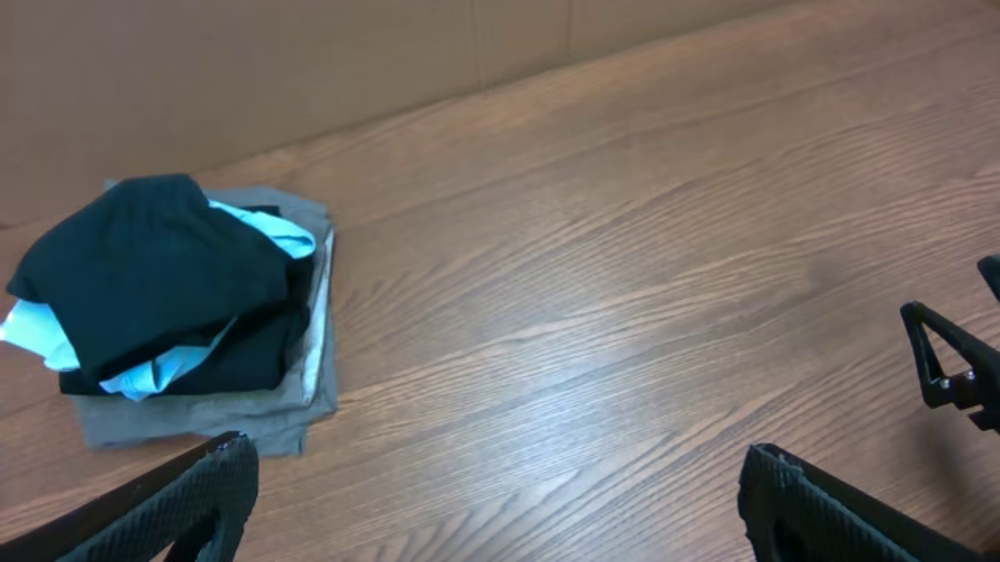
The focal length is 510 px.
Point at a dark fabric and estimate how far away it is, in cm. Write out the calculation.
Position in the image: (150, 266)
Edge pixels: (66, 332), (236, 218)
Apparent size = √((236 - 66)² + (332 - 218)²) = 205 px
Actual size ≈ 16.8 cm
Distance from the camera = focal length · actual size / apparent size = 510 · 16.8 / 205 = 41.8 cm
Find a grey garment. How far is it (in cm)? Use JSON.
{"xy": [272, 414], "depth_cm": 52.5}
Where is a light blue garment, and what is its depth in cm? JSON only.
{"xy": [28, 328], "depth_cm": 44.9}
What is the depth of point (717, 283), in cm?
61.5
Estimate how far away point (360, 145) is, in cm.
71.5
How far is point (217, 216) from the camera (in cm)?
49.0
